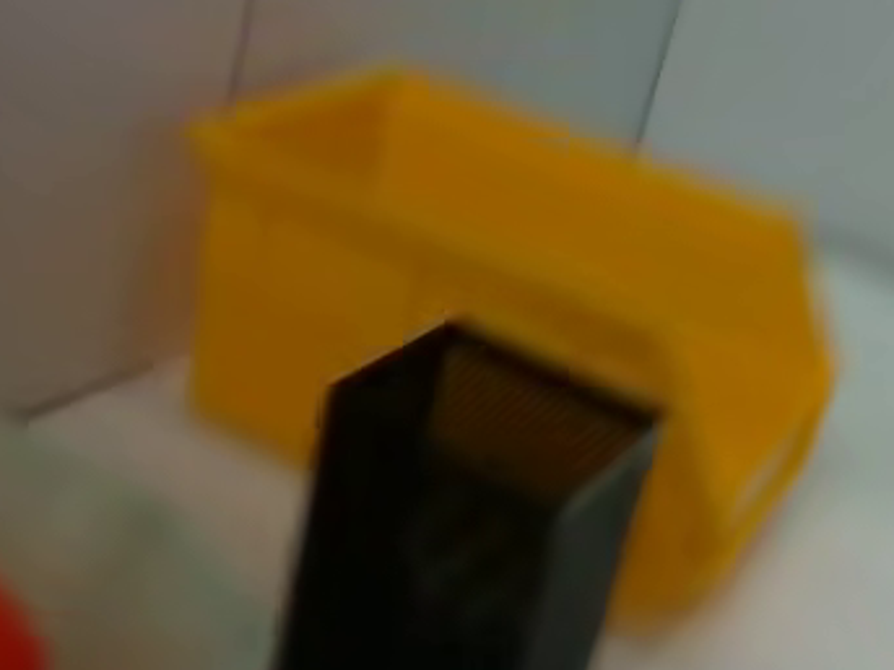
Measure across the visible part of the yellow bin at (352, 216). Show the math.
Actual span: about 23.8 cm
Edges: (209, 220), (804, 456)
Apparent span = sqrt((804 - 209)^2 + (456 - 220)^2) = 640 px
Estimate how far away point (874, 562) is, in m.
0.622
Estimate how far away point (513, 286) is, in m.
0.511
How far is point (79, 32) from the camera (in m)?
0.524
